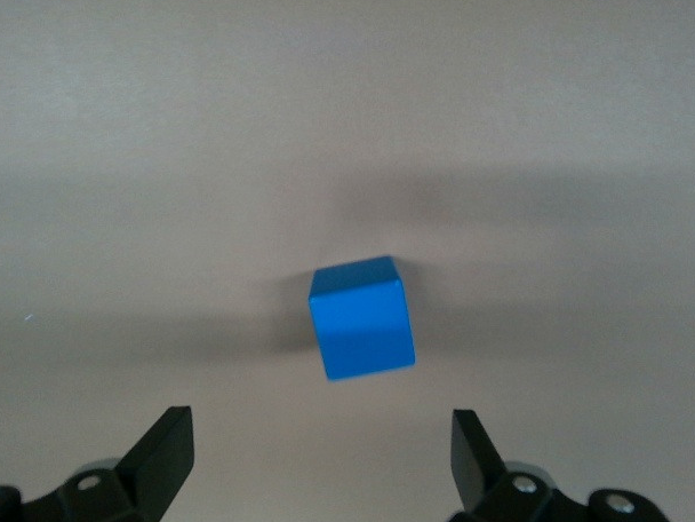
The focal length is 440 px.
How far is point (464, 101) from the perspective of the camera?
0.25 meters

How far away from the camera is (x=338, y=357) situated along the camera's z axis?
23.5 centimetres

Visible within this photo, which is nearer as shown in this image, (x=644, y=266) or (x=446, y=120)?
(x=446, y=120)

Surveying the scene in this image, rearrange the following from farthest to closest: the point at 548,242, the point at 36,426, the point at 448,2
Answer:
the point at 36,426 > the point at 548,242 > the point at 448,2

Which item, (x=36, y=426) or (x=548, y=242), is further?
(x=36, y=426)

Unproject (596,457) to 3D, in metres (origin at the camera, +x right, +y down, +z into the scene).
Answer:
(0.178, 0.140, 0.310)

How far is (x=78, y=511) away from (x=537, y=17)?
0.28 metres

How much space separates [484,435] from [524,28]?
216 millimetres

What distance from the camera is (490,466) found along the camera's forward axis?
0.12 m

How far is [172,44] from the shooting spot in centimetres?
23.7

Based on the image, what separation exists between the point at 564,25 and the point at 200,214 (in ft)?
0.75

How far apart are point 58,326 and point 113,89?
149 millimetres

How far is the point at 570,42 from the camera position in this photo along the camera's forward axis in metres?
0.24

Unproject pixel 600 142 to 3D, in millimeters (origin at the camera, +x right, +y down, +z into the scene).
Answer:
(148, -69, 253)

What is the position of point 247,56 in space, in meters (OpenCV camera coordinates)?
(-0.054, -0.110, 0.239)

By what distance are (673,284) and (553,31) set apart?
6.89 inches

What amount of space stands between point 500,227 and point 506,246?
0.52 inches

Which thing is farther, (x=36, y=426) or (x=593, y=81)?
(x=36, y=426)

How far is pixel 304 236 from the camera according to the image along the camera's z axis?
265mm

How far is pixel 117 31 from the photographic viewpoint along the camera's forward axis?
0.770ft

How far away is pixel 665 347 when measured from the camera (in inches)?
11.35

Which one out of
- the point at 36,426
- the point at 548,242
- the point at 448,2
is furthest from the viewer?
the point at 36,426

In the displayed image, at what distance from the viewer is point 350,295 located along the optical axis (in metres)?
0.23
